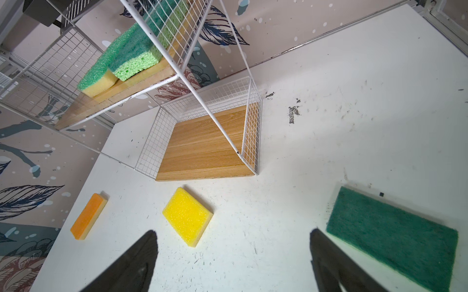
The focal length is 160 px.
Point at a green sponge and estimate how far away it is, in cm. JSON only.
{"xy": [395, 237], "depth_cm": 20.0}
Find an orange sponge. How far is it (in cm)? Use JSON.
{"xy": [88, 216], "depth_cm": 51.2}
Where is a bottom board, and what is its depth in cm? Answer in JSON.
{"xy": [202, 151], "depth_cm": 42.7}
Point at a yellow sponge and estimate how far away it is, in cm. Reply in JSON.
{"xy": [187, 216], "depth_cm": 34.9}
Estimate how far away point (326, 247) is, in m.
0.078
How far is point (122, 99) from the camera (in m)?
0.199
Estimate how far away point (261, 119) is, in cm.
41.1
